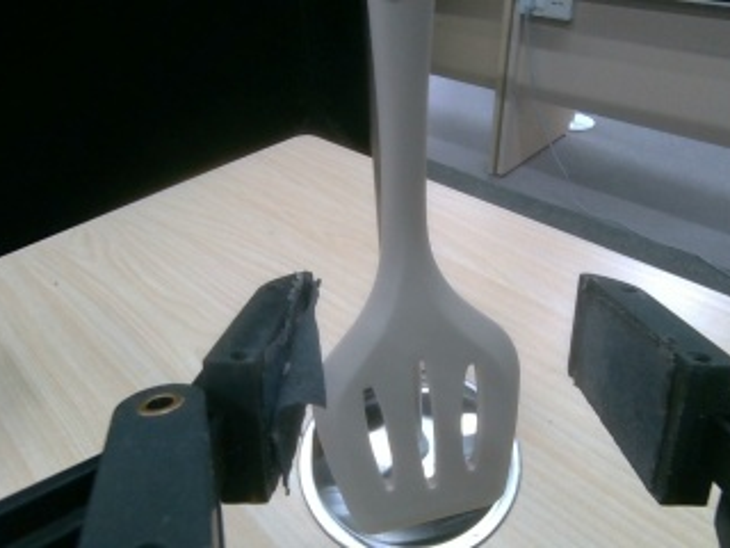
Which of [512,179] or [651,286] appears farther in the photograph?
[512,179]

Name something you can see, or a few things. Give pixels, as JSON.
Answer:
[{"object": "slotted blade", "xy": [423, 428]}]

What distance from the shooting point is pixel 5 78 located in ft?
2.794

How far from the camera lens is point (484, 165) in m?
1.996

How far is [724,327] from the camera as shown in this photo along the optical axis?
1.314 ft

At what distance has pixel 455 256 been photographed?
0.501 meters

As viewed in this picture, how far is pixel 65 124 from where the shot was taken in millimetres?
945

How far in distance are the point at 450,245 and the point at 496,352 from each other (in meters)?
0.347

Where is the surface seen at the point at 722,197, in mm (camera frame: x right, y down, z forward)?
(1304, -279, 1715)

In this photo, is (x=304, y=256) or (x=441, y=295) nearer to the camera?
(x=441, y=295)

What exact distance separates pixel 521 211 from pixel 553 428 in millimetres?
1480

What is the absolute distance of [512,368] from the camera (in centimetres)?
18.2

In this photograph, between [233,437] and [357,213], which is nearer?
[233,437]

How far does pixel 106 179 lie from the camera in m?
1.039

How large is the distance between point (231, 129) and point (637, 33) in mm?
1148

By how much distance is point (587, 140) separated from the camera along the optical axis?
2114 millimetres

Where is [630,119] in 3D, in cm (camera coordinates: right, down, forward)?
(82.7, -48.0, 148.4)

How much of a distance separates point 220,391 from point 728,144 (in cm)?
167.8
